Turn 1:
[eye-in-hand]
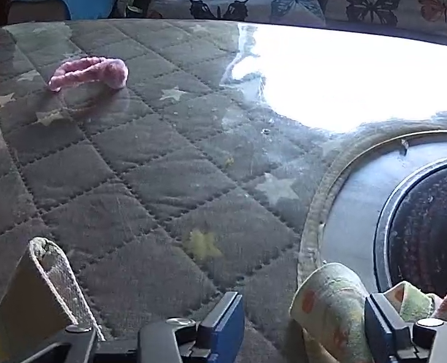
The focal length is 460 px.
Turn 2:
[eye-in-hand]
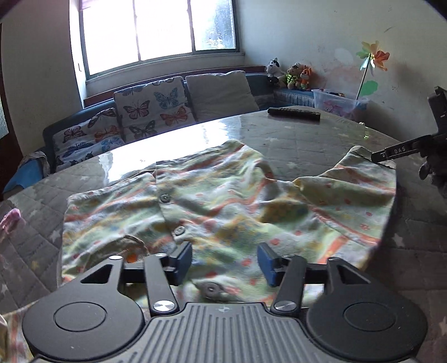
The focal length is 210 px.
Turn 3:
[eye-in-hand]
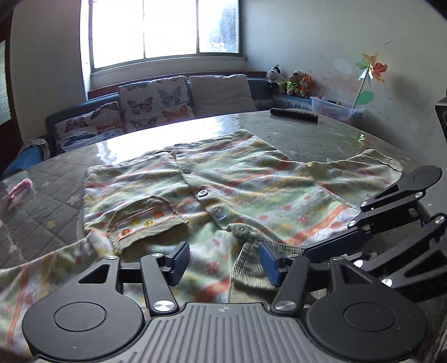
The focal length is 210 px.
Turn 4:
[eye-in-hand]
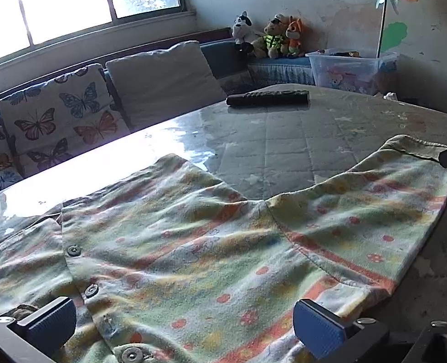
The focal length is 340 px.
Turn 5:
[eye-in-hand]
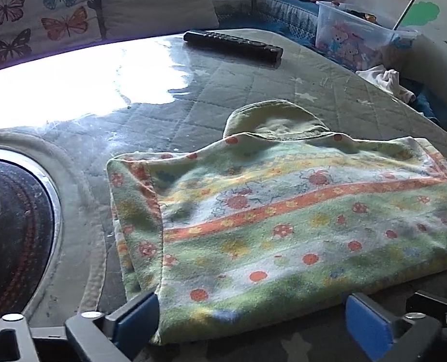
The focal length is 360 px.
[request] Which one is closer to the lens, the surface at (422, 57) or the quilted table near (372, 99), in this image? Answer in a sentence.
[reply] Between the quilted table near (372, 99) and the surface at (422, 57), the nearer to the camera turns out to be the quilted table near (372, 99).
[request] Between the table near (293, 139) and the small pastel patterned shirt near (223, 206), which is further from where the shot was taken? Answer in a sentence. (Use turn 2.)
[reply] Comparing the small pastel patterned shirt near (223, 206) with the table near (293, 139), the object at greater depth is the table.
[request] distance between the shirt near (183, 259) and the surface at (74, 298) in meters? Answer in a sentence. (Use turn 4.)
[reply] The Euclidean distance from the shirt near (183, 259) to the surface at (74, 298) measures 0.095 metres.
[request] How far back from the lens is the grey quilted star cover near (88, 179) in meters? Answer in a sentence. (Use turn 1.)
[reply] The distance from the camera to the grey quilted star cover near (88, 179) comes out to 0.274 metres.
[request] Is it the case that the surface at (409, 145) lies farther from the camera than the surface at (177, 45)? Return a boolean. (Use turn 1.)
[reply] false
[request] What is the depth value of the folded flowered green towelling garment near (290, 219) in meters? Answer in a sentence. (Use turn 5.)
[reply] The folded flowered green towelling garment near (290, 219) is at a depth of 0.232 metres.
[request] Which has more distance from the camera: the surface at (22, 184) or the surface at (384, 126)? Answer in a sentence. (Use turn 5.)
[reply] Of the two, the surface at (384, 126) and the surface at (22, 184), the farther is the surface at (384, 126).
